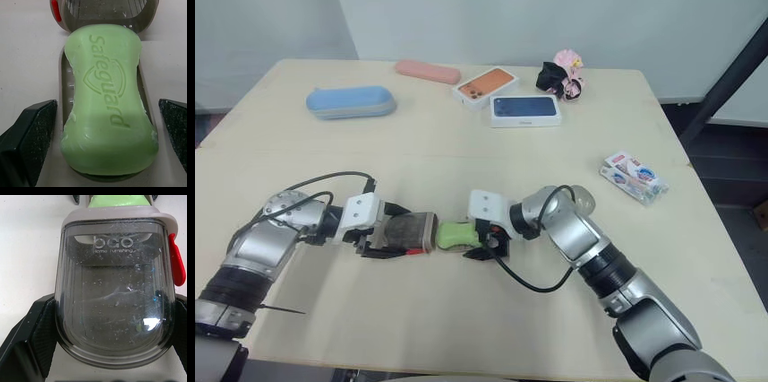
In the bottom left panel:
How far off is the point at (105, 207) from whoever took this picture?
Options: 5.9 inches | 3.4 inches
=> 3.4 inches
What's the distance to the translucent smoky-grey plastic soap case located at (114, 292) from the camera position?
Options: 6.0 inches | 3.2 inches
=> 3.2 inches
I'd like the distance from the camera to the point at (89, 212).
Options: 3.4 inches | 6.5 inches
=> 3.4 inches
How far is the point at (132, 292) from where the picture was taken?
Options: 1.7 inches | 3.1 inches | 0.9 inches
=> 3.1 inches
Need depth of the point at (105, 255) from the camera.
Options: 5.8 inches | 3.3 inches
=> 3.3 inches
How far away from the viewer does the point at (132, 340) sit?
Options: 1.9 inches | 4.3 inches | 6.5 inches | 2.9 inches
=> 2.9 inches
How far back from the lens is the point at (120, 354)?
Options: 2.8 inches | 1.6 inches
=> 2.8 inches
